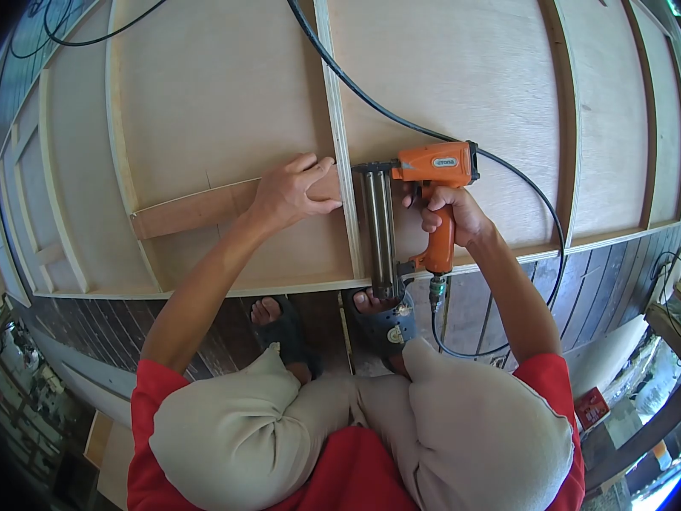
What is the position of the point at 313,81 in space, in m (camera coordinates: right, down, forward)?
(-0.043, -0.255, 0.323)

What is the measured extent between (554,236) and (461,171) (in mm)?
312

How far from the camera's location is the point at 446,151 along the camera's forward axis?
30.3 centimetres

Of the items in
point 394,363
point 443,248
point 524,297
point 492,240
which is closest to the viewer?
point 524,297

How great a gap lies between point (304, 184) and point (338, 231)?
0.131 metres

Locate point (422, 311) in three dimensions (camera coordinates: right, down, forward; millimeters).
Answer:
(169, 116, 515)

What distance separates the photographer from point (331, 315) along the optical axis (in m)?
0.539

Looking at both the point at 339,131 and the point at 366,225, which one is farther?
the point at 366,225

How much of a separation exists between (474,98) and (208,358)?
0.841m

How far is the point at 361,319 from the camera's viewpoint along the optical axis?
1.561 feet

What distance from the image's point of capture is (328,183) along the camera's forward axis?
36.4 cm

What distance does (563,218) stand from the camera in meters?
0.381

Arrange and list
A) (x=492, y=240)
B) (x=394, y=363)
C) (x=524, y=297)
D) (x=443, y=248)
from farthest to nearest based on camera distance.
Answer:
(x=394, y=363) → (x=443, y=248) → (x=492, y=240) → (x=524, y=297)

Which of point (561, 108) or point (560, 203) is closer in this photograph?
point (561, 108)

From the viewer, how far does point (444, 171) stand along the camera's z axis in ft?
1.030

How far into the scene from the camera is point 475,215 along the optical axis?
322 millimetres

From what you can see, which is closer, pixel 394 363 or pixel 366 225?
pixel 366 225

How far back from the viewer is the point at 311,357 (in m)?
0.535

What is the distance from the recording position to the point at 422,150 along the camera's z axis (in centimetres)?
31.2

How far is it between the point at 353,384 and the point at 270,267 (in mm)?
247

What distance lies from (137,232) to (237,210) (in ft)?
0.812

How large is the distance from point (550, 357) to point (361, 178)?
36.0 cm

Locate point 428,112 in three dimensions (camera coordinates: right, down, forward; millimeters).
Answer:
(132, -217, 338)
